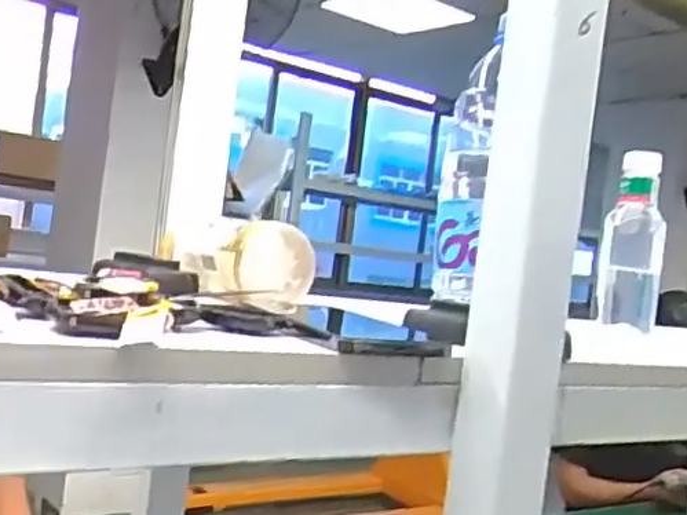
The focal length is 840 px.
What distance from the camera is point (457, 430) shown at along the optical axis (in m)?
0.479

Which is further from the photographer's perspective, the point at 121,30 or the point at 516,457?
the point at 121,30

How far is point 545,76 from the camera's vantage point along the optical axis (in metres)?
0.451

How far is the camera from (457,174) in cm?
60.8

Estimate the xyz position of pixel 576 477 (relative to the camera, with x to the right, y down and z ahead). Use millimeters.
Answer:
(510, 481, 1840)

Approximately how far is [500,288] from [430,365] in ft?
0.191

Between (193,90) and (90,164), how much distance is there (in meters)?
1.986

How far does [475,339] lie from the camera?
47.5 centimetres

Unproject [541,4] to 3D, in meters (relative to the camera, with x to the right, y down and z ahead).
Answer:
(0.108, -0.137, 0.456)

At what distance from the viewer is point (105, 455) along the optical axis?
37.4 centimetres

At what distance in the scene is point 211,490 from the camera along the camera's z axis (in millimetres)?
2842

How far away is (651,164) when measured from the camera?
88.5cm

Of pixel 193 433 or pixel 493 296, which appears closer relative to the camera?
pixel 193 433

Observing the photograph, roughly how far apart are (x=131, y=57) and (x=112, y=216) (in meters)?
0.486

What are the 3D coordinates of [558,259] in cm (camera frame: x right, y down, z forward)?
(11.7, 0.1, 45.7)

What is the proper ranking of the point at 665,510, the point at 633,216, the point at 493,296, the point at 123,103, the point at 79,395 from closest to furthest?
the point at 79,395 → the point at 493,296 → the point at 633,216 → the point at 665,510 → the point at 123,103

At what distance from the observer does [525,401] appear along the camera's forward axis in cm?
45.7

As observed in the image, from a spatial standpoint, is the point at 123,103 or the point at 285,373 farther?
the point at 123,103

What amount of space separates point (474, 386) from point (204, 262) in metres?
0.264

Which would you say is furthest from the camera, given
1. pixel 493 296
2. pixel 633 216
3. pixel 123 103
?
pixel 123 103

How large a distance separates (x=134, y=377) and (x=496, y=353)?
0.196 metres

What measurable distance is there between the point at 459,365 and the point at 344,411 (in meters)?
0.079

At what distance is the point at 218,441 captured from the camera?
402 mm
